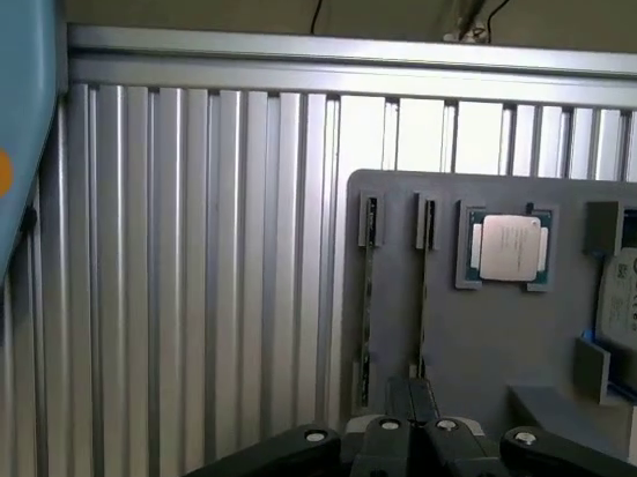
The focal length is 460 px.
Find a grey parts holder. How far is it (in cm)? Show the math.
Pixel: (494, 337)
Edge pixels: (345, 284), (593, 313)
Size in pixels = √((593 − 345)² + (313 − 284)²) = 250 px
True size ≈ 17.1 cm
Depth = focal length × true size ÷ size in pixels = 460 × 17.1 ÷ 250 = 31.5 cm
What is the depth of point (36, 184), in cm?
30.7
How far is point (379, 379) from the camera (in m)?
0.311
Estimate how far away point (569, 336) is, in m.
0.311
